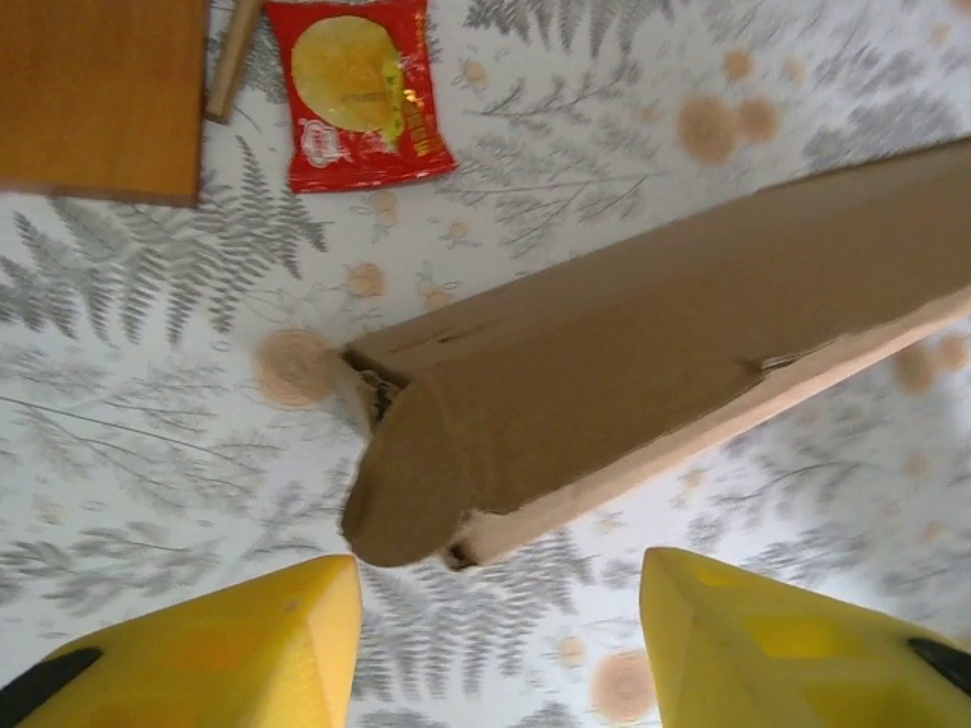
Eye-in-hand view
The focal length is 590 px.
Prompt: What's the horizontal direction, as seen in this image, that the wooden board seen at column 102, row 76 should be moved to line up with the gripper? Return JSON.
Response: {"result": "right"}

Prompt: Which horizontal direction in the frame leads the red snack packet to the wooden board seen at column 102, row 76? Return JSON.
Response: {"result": "left"}

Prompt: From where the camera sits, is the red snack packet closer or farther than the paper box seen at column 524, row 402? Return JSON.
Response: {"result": "farther"}

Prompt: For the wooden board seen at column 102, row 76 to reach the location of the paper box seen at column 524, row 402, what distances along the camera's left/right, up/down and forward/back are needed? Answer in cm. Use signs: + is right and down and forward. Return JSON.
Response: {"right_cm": 18.4, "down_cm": 13.9, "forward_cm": -13.6}

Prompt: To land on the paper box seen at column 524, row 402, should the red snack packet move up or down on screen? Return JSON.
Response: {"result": "down"}

